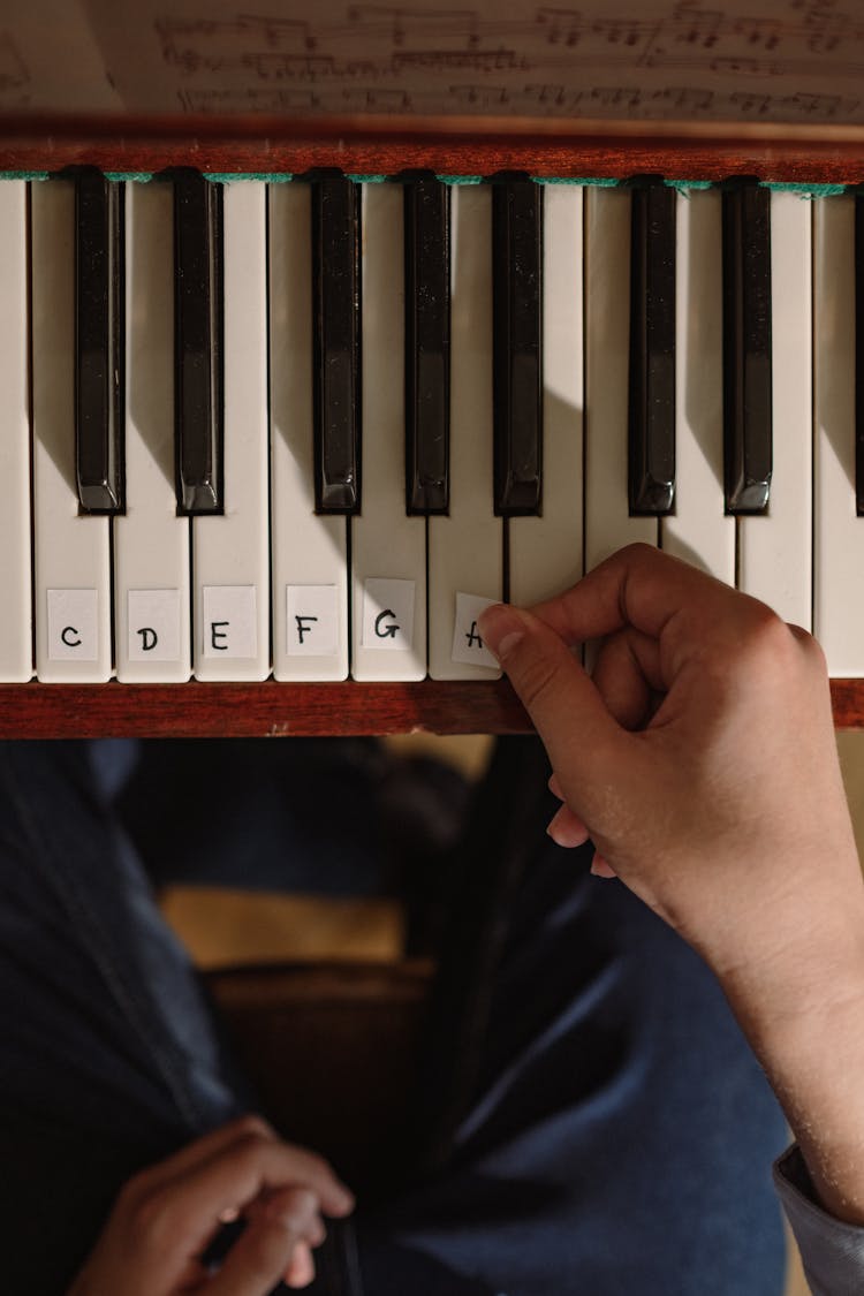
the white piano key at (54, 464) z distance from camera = 0.42 m
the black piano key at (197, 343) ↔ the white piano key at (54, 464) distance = 0.06 m
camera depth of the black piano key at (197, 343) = 0.41 m
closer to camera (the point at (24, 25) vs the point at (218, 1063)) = the point at (24, 25)
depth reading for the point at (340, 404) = 0.41 m
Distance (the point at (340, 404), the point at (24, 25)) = 0.13 m
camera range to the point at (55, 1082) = 0.53 m
